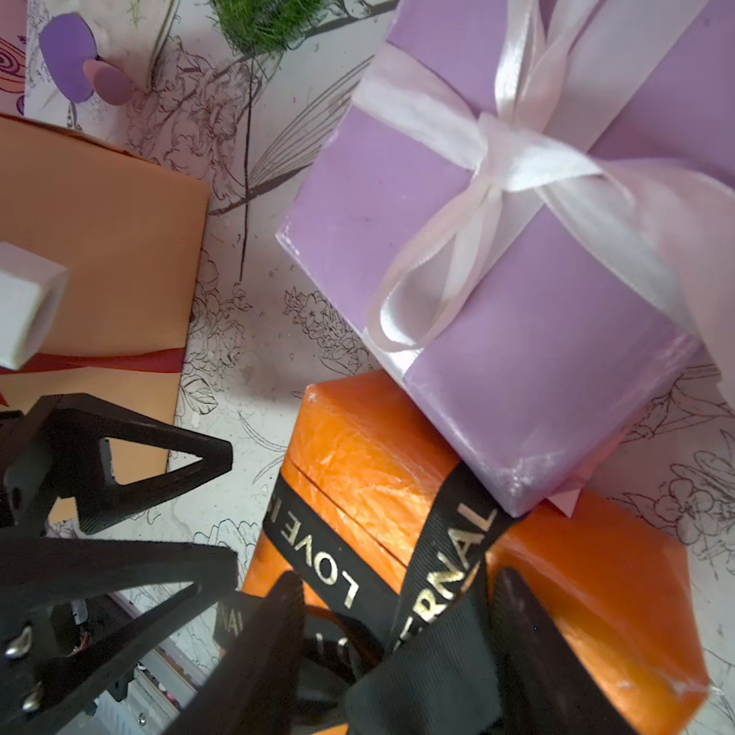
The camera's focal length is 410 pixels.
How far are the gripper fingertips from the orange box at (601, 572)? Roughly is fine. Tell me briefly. roughly 6cm
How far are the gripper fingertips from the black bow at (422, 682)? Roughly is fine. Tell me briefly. roughly 3cm
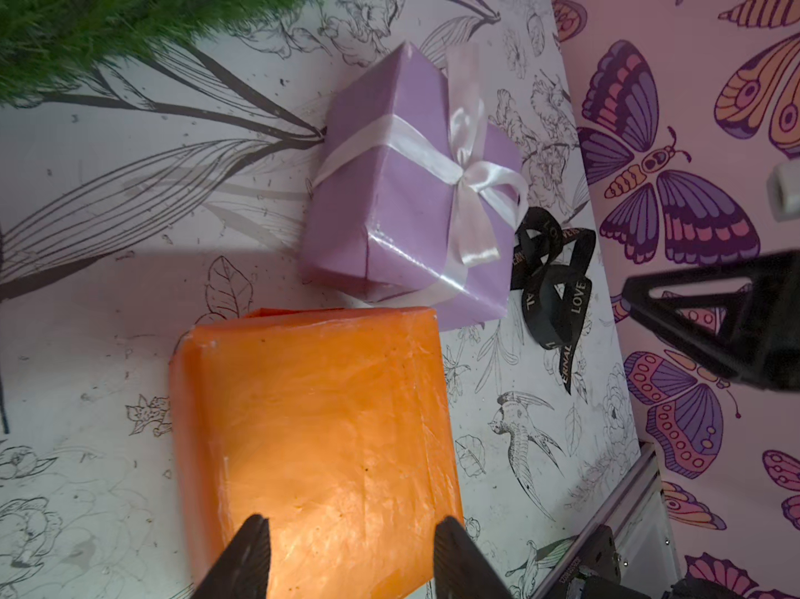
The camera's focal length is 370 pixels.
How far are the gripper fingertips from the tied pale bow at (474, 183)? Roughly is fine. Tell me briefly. roughly 21cm
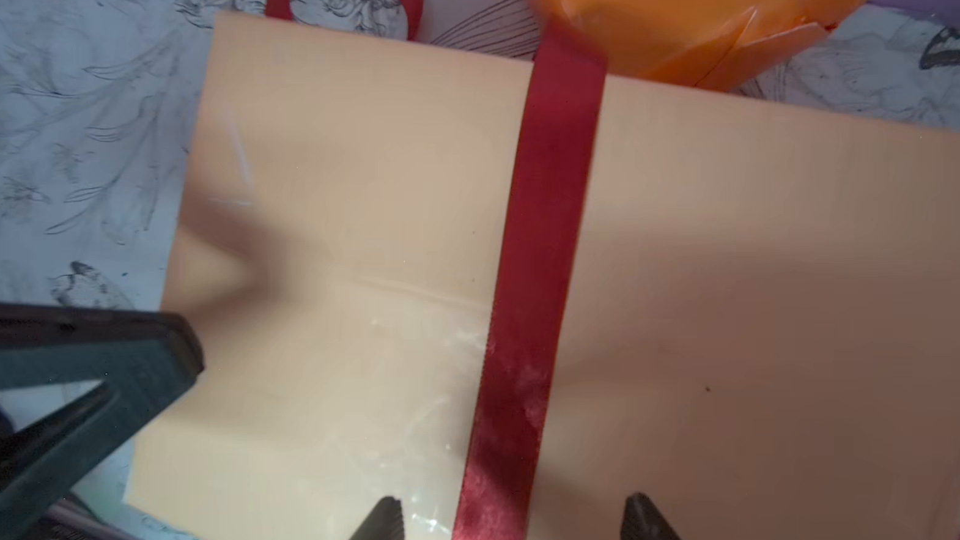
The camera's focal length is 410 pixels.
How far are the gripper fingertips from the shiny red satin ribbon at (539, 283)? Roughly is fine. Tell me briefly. roughly 6cm
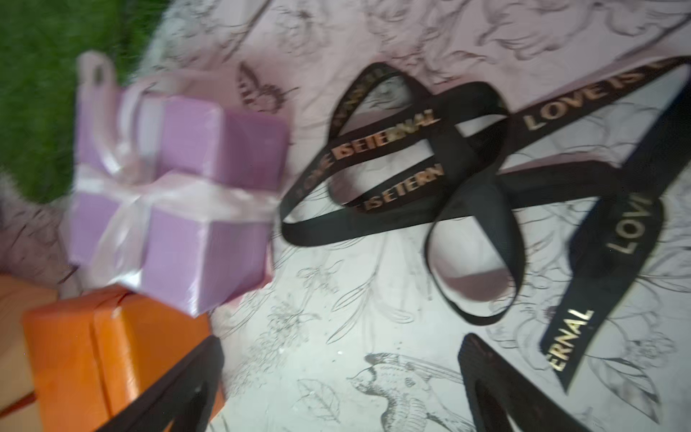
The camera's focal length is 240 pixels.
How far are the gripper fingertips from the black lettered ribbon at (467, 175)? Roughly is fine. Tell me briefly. roughly 15cm
